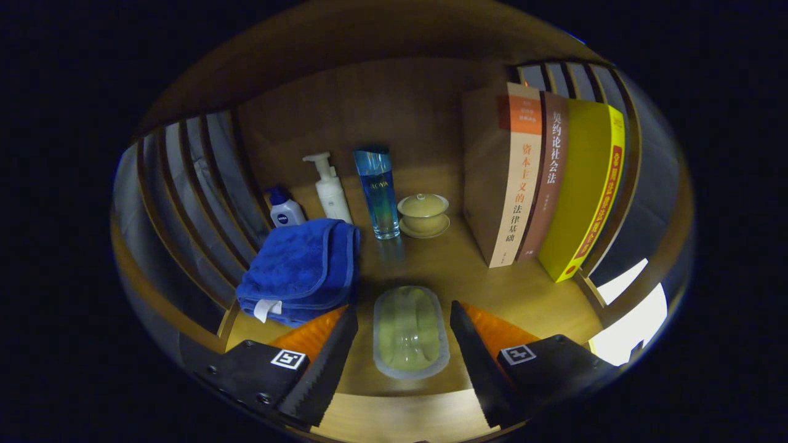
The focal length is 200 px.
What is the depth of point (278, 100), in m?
0.232
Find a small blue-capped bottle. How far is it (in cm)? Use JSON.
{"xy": [284, 210], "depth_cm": 33.0}
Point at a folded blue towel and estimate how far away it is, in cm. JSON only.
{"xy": [301, 271], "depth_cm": 21.7}
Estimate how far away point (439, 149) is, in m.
0.323
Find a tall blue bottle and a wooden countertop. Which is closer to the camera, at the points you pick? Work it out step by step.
Tall blue bottle: at (379, 194), depth ≈ 30.5 cm
Wooden countertop: at (523, 289), depth ≈ 22.7 cm
Compare the depths: 22.7 < 30.5
Closer to the camera: wooden countertop
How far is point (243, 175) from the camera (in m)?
0.288
